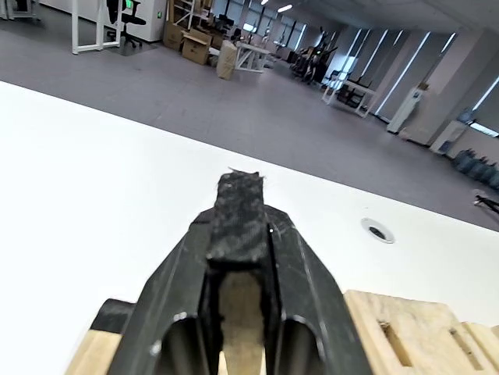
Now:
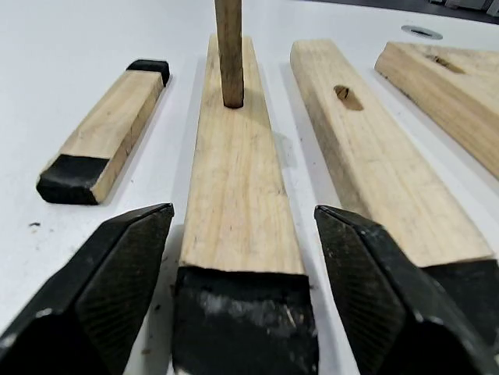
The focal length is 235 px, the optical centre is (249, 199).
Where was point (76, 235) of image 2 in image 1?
out of view
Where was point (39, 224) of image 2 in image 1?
out of view
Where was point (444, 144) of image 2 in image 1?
out of view
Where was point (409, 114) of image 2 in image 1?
out of view
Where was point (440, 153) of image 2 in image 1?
out of view
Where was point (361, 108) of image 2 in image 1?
out of view
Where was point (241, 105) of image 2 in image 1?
out of view
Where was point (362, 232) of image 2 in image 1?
on the gripper
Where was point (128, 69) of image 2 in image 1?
[93, 323]
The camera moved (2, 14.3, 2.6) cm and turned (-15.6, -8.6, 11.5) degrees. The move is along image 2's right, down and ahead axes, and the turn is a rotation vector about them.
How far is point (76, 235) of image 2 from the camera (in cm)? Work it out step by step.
Match in image 1: out of view, so can't triangulate
Depth ≈ 9.7 cm
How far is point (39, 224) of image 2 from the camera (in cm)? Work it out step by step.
Match in image 1: out of view, so can't triangulate
Depth ≈ 9.9 cm
